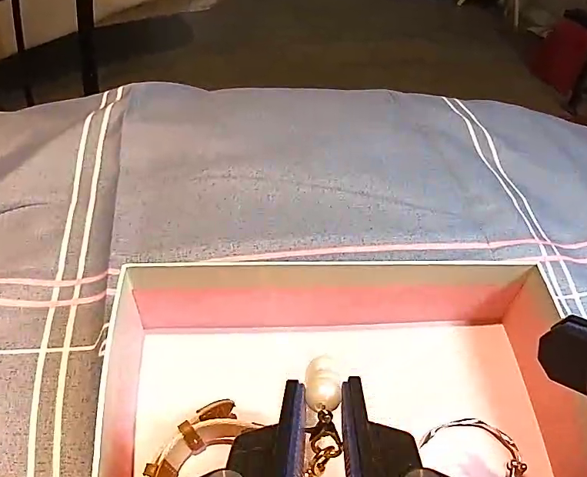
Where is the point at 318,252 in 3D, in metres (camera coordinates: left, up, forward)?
(-0.014, -0.008, 0.275)

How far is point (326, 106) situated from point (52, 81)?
3.928 feet

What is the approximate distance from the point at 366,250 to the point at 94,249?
164 millimetres

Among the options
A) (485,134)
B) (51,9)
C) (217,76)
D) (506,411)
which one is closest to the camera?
(506,411)

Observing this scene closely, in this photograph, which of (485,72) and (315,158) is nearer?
(315,158)

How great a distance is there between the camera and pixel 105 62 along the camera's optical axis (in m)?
1.477

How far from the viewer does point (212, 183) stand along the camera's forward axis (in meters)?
0.306

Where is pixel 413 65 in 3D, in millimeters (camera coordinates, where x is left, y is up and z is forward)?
(-457, 684, 1722)

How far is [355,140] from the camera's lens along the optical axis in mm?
360

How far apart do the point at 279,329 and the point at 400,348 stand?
0.205 ft

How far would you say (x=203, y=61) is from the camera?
1.537 meters

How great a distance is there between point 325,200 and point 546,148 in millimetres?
237

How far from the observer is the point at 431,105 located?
41.5 cm

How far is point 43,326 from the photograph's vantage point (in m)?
0.228

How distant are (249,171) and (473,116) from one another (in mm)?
224

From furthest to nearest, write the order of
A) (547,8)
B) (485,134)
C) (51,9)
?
(547,8)
(51,9)
(485,134)

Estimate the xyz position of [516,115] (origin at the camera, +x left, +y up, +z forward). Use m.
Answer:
(-0.220, 0.127, 0.426)

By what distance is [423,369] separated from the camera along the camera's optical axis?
225 mm

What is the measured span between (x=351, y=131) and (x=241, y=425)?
258 millimetres

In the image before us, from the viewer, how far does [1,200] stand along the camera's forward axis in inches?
11.08

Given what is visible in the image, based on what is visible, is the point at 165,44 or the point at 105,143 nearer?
the point at 105,143

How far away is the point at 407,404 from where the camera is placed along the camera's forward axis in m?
0.211

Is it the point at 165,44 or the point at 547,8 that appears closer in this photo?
the point at 165,44
